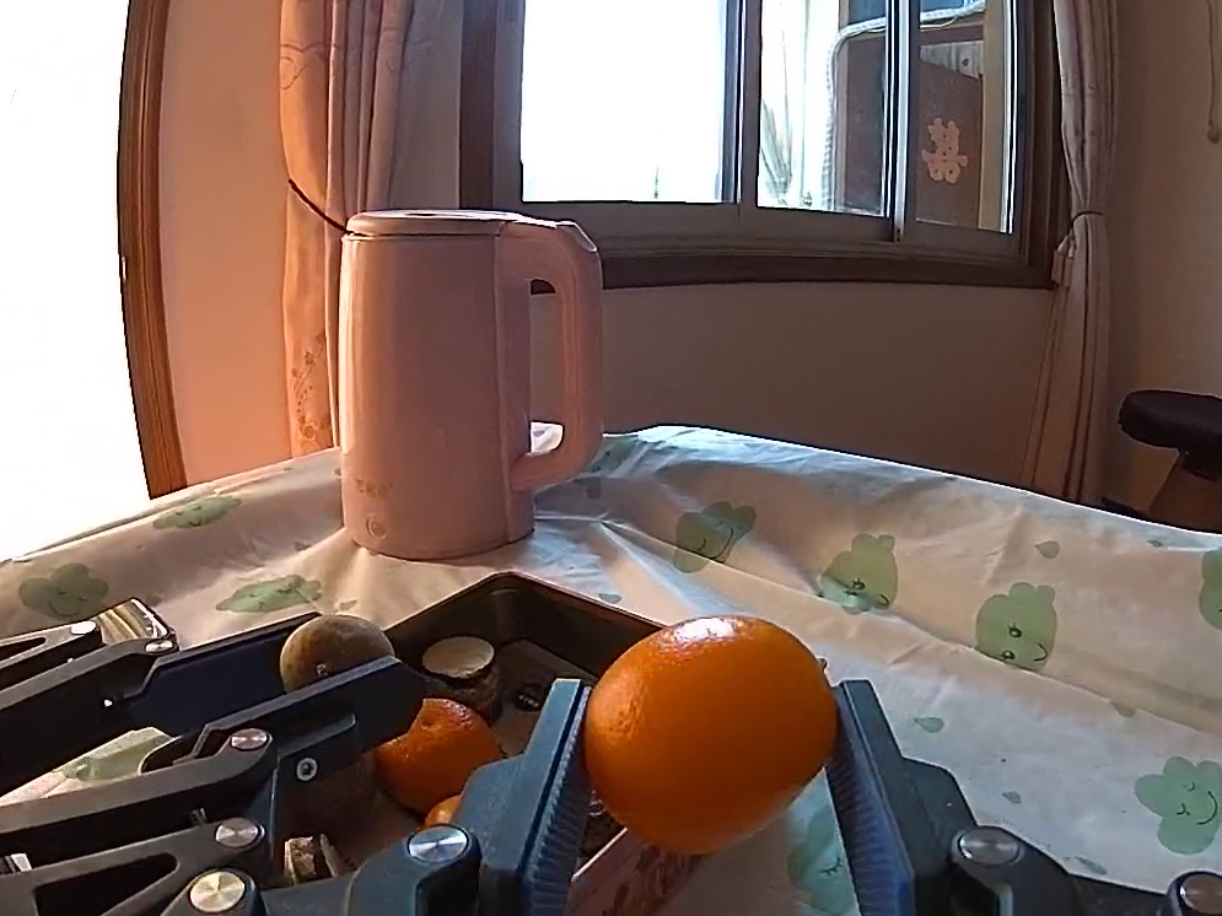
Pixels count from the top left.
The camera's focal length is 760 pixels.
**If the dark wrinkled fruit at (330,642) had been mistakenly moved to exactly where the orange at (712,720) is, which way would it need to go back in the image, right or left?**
left

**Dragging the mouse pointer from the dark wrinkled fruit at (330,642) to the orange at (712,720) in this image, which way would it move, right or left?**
right

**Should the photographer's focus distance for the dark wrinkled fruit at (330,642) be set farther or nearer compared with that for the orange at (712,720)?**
farther

